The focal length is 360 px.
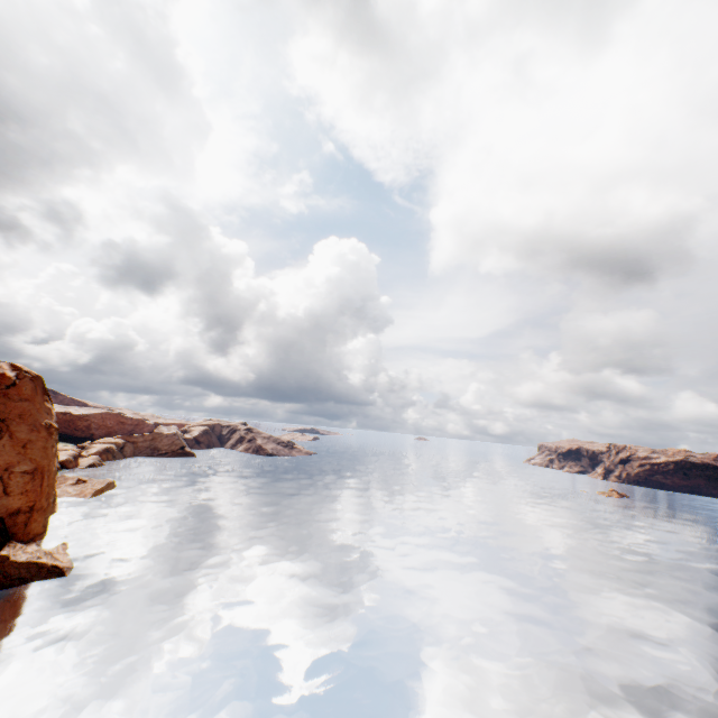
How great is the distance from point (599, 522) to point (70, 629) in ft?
280

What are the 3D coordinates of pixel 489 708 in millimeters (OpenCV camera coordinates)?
(7924, 21187, 21766)

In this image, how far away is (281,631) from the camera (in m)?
27.6

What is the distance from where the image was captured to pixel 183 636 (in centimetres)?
2591

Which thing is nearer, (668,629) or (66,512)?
(668,629)

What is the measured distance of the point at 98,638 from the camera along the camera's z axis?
24.9 m

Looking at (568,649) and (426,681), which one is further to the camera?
(568,649)

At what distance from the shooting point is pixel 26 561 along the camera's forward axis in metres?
31.5

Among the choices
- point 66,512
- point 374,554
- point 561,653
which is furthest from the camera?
point 66,512

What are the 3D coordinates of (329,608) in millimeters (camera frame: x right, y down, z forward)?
(-2602, 21848, 31422)

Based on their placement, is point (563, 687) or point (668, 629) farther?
point (668, 629)

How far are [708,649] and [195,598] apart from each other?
4382 centimetres

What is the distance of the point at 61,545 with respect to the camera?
1516 inches

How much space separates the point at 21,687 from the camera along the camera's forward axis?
20.3 meters

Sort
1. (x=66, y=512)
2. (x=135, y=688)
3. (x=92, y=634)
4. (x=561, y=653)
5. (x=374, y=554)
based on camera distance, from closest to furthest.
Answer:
(x=135, y=688) → (x=92, y=634) → (x=561, y=653) → (x=374, y=554) → (x=66, y=512)

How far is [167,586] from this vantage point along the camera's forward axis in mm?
32812

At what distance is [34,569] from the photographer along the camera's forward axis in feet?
104

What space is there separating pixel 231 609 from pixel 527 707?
22.4 meters

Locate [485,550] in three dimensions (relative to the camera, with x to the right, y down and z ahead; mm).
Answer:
(17589, 26657, 50031)

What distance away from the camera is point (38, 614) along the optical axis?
27.0m

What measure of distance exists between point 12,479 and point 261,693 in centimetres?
3550

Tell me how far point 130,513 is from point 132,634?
105ft

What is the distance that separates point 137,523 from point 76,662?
95.0 feet
